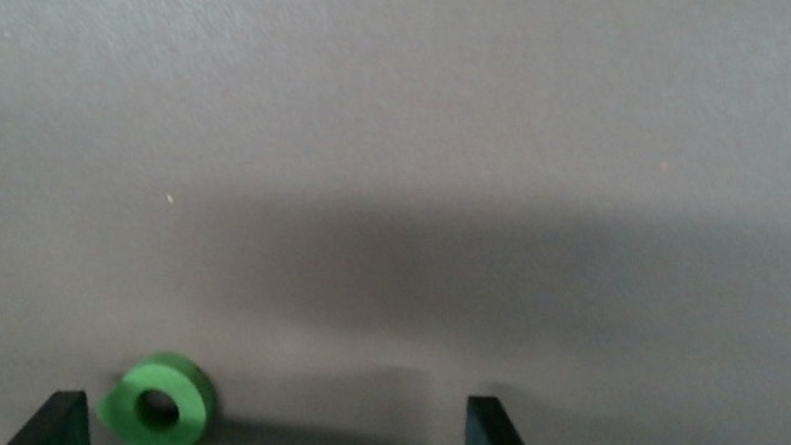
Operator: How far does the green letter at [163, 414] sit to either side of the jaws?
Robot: Left by 3.1 cm.
